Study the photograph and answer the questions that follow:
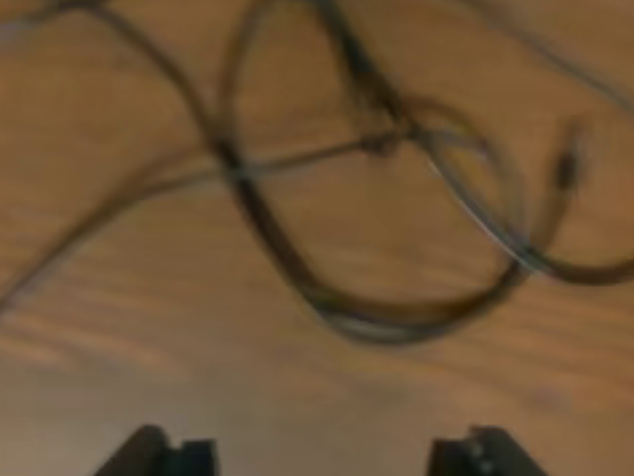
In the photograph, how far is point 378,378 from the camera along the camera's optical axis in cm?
43.9

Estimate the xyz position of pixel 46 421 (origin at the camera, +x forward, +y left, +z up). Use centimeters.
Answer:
(42.3, 12.9, -8.7)

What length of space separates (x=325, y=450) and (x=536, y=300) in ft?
0.428

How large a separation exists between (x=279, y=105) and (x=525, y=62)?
13.3cm

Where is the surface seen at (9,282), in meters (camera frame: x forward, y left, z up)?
(0.425, 0.149, -0.021)

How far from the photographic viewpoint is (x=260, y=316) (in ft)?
1.428

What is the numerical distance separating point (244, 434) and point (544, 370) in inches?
6.06

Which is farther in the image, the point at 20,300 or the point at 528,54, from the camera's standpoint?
the point at 528,54

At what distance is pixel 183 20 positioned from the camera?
44.0 centimetres

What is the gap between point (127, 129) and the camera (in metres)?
0.434

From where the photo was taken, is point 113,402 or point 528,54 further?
point 528,54

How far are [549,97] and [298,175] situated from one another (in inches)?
5.52

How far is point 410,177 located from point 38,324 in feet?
0.648

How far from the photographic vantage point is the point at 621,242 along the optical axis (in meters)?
0.455

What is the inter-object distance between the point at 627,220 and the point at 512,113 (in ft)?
0.270

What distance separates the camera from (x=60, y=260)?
42.8cm

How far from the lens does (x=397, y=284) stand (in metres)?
0.442

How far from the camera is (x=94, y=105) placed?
0.434 m

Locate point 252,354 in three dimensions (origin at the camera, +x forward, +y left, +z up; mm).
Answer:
(434, 31, -56)

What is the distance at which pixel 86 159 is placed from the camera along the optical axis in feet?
1.417

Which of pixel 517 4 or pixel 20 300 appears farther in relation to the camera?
pixel 517 4
